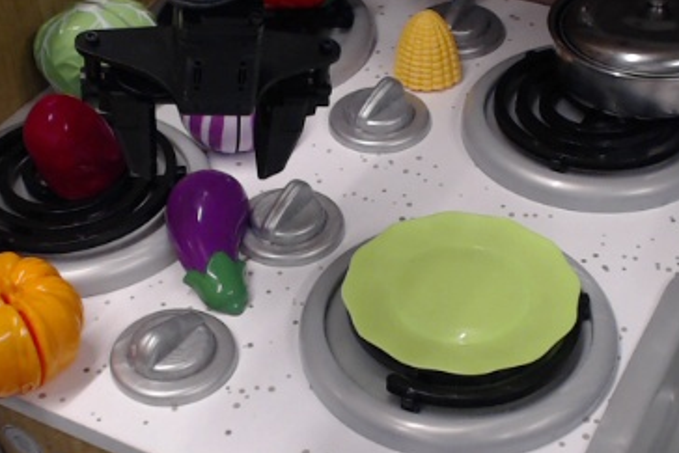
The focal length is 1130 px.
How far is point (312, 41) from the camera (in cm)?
45.4
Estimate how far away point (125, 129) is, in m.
0.454
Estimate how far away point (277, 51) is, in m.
0.447
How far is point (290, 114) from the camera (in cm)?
46.0
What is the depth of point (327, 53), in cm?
45.1
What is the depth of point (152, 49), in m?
0.437
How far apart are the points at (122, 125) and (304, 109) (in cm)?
7.3
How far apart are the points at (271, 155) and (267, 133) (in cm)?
1.0
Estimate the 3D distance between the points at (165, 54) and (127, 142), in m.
0.044
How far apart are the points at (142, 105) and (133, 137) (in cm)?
1.8
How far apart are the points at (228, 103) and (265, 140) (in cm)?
6.5
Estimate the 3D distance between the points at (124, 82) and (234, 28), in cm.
7.0
